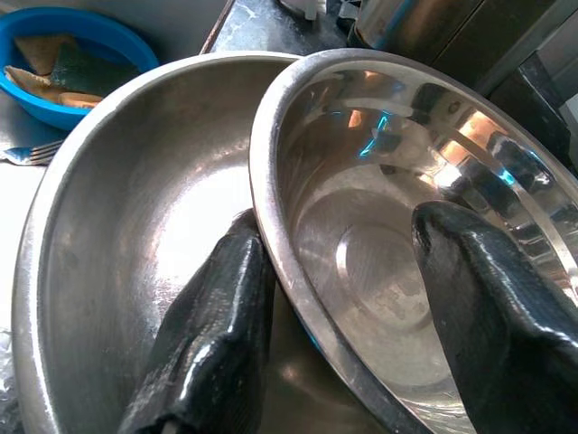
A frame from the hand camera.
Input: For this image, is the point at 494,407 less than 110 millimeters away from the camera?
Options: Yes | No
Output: Yes
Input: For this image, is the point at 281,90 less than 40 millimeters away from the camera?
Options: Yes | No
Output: No
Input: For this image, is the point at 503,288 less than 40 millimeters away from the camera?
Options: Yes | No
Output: No
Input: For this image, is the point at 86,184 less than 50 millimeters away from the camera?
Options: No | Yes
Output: No
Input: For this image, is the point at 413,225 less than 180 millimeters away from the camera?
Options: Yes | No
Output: Yes
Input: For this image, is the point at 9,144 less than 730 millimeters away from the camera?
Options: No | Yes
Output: Yes
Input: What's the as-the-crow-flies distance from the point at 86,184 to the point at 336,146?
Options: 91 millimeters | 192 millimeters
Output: 91 millimeters
